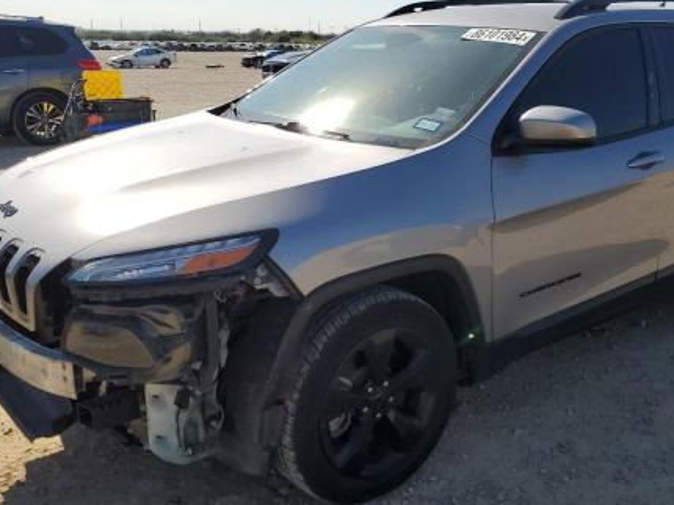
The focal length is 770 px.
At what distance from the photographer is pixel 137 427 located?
2619mm

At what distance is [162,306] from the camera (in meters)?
2.32

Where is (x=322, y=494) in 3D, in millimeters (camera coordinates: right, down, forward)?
(-51, 860, 2765)

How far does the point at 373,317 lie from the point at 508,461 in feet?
3.33

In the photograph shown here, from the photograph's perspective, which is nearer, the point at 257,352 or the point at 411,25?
the point at 257,352

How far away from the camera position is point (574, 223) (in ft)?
10.5

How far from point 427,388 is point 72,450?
60.4 inches

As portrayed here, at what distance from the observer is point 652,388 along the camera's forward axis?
378 cm

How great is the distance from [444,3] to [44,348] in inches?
109

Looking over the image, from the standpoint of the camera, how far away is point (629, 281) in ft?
11.9

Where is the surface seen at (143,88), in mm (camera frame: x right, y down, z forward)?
(-5980, -5093, 24485)

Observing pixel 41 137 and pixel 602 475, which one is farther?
pixel 41 137

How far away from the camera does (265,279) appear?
2447 mm

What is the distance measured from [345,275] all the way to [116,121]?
823cm

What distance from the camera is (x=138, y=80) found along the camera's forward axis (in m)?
29.5

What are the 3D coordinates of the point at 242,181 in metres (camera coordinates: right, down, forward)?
(-0.32, -0.25, 2.68)

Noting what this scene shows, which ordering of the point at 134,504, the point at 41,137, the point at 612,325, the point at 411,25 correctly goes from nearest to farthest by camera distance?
the point at 134,504 → the point at 411,25 → the point at 612,325 → the point at 41,137

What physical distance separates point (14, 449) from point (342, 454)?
1.48m

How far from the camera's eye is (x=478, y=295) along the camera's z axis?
2955mm

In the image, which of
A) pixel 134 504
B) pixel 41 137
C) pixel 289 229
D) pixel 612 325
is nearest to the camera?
pixel 289 229

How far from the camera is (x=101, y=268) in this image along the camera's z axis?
2.33m

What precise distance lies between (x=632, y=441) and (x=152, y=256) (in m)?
2.24

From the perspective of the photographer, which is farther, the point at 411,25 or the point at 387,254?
the point at 411,25
